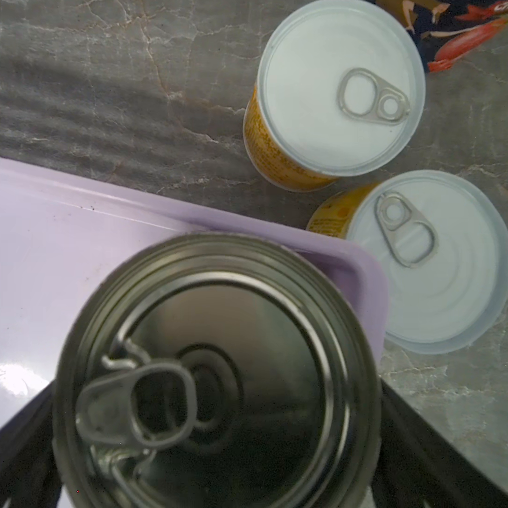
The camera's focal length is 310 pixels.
gripper lateral delta to the can @ (336,106) = Right 2.1 inches.
the can @ (336,106) forward separation from the gripper tips along the approach axis = 3.3 inches.
